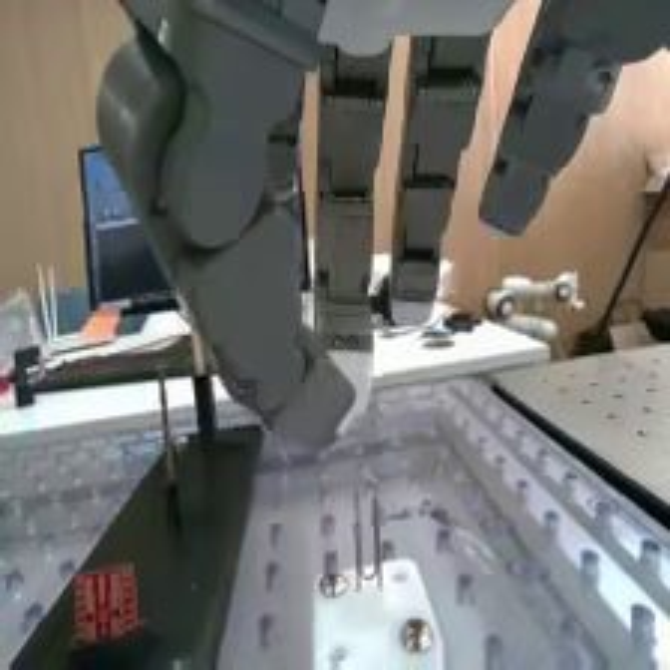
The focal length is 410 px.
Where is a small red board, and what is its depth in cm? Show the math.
Position in the image: (106, 602)
Endpoints: (76, 605), (136, 605)
Size in the image = 136 - 76 = 60 px
Physical size: about 1.9 cm
Distance = focal length * physical size / size in the image = 410 * 1.9 / 60 = 13.0 cm
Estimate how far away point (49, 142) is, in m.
2.494
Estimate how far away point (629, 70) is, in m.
2.669
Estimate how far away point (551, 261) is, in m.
2.718
